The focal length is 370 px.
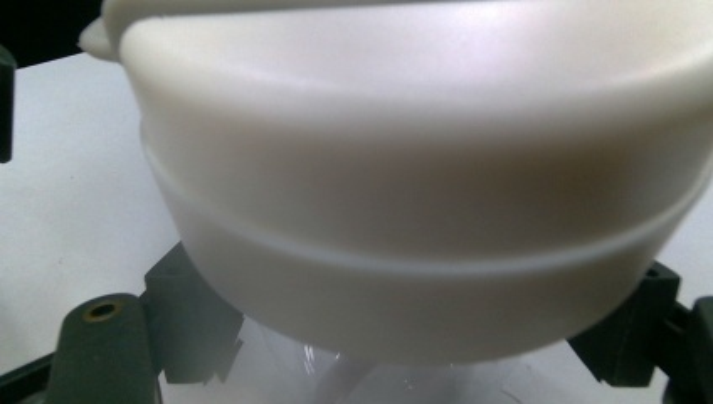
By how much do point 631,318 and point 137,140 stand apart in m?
0.263

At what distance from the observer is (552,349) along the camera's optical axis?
131 mm

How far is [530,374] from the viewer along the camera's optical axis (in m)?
0.124

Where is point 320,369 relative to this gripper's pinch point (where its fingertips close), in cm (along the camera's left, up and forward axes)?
(2.1, -5.2, 1.4)

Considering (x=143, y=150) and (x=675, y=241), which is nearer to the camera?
(x=675, y=241)

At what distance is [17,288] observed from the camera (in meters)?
0.152

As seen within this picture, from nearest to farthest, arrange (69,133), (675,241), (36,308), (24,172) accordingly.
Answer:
(36,308)
(675,241)
(24,172)
(69,133)

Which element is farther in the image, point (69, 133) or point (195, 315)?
point (69, 133)

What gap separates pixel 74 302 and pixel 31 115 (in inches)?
7.75

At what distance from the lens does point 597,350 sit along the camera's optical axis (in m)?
0.076

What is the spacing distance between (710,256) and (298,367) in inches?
7.22

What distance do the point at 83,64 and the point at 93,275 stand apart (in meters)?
0.275

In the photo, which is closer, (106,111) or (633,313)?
(633,313)

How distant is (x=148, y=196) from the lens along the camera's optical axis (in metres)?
0.195

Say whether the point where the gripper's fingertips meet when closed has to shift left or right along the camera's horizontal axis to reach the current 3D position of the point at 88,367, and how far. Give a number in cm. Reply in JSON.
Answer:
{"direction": "left", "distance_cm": 4.4}

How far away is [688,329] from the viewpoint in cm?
6.3

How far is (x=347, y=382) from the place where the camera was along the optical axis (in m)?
0.123

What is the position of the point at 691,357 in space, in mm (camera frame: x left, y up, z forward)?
(-56, -26, 60)

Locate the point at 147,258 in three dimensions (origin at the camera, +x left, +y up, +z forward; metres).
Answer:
(0.094, -0.025, 0.163)

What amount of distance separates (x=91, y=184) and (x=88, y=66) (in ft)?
0.647

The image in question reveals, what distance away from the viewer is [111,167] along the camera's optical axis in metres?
0.214

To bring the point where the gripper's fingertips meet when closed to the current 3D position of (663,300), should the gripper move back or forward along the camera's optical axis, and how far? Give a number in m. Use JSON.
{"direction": "back", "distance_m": 0.045}

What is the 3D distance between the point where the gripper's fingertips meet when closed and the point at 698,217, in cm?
17.4

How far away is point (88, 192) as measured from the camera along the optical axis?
197 mm

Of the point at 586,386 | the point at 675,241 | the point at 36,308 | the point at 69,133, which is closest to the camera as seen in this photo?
the point at 586,386

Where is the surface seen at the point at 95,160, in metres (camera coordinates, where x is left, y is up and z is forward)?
(0.158, 0.025, 0.220)

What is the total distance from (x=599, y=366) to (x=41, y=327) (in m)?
0.183
